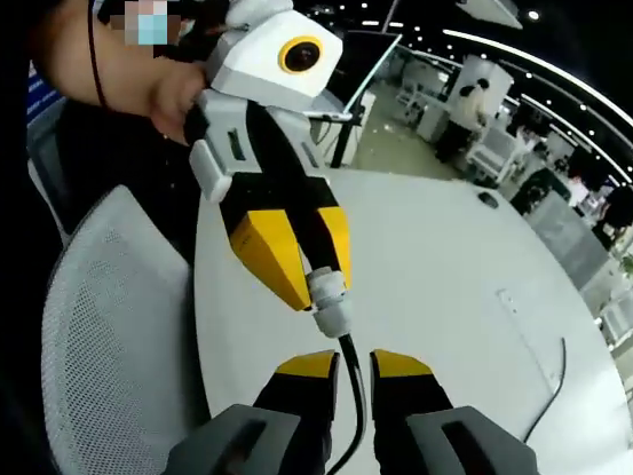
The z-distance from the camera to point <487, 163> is 7.1 ft.
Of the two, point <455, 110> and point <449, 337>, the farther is point <455, 110>.
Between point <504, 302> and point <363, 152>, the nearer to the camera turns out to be point <504, 302>.
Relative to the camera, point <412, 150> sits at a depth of 9.7 ft.
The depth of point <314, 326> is 1.0 ft.
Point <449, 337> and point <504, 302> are 0.7 ft apart.
